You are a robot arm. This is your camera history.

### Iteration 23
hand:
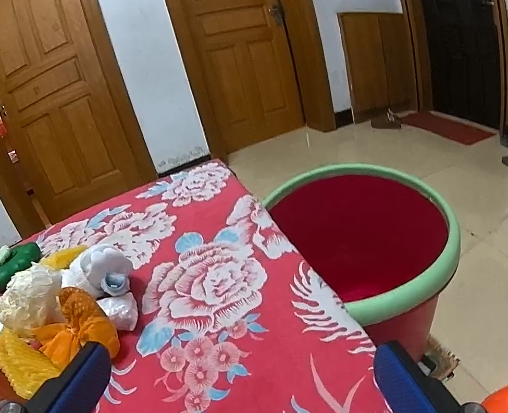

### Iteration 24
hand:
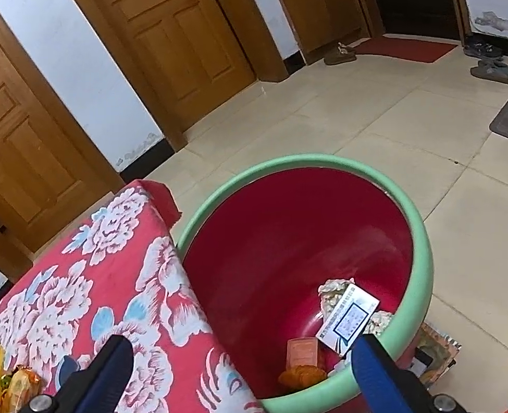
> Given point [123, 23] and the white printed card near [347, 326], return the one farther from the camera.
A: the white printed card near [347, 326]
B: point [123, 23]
B: point [123, 23]
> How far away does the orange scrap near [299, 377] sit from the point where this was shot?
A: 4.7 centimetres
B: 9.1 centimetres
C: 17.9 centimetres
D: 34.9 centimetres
D: 34.9 centimetres
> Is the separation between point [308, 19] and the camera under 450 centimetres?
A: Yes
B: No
A: Yes
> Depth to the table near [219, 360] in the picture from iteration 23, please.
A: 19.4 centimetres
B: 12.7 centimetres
A: 19.4 centimetres
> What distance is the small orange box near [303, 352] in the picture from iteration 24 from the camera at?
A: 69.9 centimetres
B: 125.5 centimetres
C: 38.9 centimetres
C: 38.9 centimetres
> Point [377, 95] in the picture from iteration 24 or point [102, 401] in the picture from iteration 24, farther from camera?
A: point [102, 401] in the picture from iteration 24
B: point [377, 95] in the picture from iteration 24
B: point [377, 95] in the picture from iteration 24
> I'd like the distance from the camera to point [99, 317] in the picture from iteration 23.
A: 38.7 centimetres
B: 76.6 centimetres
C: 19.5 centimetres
C: 19.5 centimetres
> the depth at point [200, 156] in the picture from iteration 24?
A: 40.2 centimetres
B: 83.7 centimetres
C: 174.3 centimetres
C: 174.3 centimetres
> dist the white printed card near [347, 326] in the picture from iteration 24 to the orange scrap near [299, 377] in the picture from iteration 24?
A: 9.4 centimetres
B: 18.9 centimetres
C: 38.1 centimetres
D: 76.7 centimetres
A: 9.4 centimetres
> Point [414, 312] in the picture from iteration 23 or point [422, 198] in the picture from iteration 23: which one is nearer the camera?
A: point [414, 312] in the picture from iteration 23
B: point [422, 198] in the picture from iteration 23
A: point [414, 312] in the picture from iteration 23
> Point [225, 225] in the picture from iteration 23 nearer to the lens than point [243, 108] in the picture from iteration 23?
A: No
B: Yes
B: Yes
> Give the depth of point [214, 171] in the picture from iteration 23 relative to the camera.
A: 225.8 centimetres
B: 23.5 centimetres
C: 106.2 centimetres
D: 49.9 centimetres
D: 49.9 centimetres
